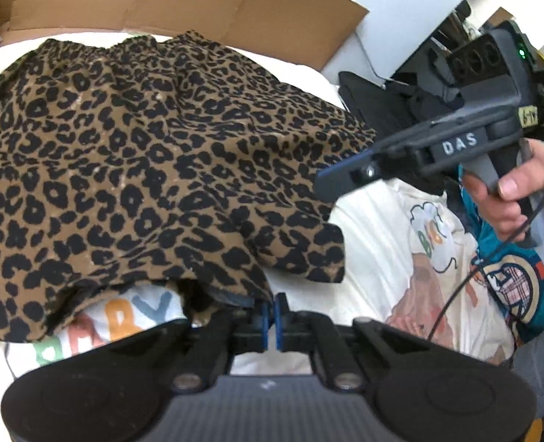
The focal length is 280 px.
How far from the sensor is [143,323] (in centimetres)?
17.0

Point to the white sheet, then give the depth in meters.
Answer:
[374, 234], 0.337 meters

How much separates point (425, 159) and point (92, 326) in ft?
0.81

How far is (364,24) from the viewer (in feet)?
1.45

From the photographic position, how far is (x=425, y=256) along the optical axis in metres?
0.36

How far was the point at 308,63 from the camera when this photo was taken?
522 millimetres

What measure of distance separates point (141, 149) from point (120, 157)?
0.02m

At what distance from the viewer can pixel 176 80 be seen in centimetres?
29.2

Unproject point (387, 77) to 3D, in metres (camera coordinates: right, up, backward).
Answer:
(0.285, 0.359, -0.575)

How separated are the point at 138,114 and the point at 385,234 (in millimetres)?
329

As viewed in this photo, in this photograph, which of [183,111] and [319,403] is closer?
[319,403]

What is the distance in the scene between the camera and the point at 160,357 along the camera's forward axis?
67 millimetres

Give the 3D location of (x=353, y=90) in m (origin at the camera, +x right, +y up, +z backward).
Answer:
(0.168, 0.271, -0.509)

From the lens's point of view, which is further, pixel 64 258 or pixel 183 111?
pixel 183 111

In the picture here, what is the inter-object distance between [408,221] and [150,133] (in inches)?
14.36

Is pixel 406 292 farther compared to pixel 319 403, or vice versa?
pixel 406 292

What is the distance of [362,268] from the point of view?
0.30 m

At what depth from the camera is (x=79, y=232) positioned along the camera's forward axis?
16.7 cm
